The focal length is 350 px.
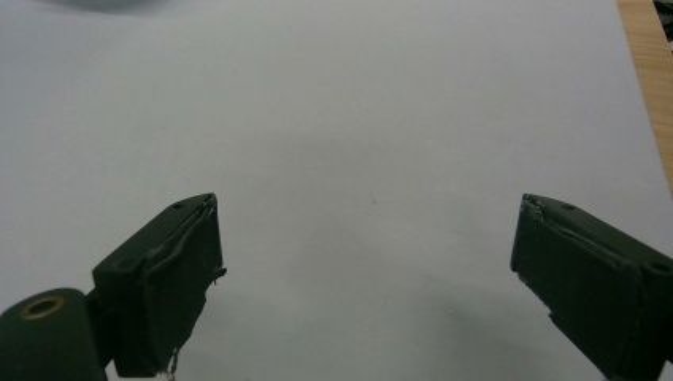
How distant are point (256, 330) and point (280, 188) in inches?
2.32

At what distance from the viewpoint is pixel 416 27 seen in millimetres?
212

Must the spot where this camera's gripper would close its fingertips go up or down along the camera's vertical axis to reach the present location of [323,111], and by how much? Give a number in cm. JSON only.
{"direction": "up", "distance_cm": 4.8}

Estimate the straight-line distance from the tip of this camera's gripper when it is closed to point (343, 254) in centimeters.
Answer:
2.6

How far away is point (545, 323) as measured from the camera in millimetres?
116

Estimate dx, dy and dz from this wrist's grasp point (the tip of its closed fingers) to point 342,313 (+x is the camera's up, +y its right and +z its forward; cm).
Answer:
(-3.4, -0.7, 0.7)

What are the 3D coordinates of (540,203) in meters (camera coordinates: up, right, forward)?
(-0.003, 0.050, 0.083)

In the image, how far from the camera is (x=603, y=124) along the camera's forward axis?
0.16 meters

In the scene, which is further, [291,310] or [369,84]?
[369,84]

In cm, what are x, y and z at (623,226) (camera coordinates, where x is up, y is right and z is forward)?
(-1.4, 11.4, 13.5)

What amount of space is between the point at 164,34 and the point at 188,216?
0.19 meters

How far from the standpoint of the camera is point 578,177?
14.8 centimetres

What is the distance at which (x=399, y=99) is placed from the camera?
0.18 metres

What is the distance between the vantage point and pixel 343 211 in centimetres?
14.2

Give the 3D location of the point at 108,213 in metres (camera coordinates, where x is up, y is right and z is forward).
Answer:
(-0.009, -0.097, 0.146)

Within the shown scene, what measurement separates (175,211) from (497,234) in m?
0.12

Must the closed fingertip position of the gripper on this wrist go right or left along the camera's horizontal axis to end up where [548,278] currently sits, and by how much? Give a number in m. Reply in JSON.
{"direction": "right", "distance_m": 0.040}

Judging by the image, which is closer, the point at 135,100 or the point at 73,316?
the point at 73,316

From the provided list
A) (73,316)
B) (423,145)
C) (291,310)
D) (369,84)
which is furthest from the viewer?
(369,84)

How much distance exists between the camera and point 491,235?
13.4 centimetres

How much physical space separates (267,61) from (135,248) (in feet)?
0.52

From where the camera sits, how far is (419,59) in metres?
0.20

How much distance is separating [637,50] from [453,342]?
22.8 cm

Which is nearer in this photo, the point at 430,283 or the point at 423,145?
the point at 430,283

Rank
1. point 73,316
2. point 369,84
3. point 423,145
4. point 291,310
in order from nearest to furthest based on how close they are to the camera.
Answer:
point 73,316
point 291,310
point 423,145
point 369,84

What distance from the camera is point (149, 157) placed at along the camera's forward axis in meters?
0.16
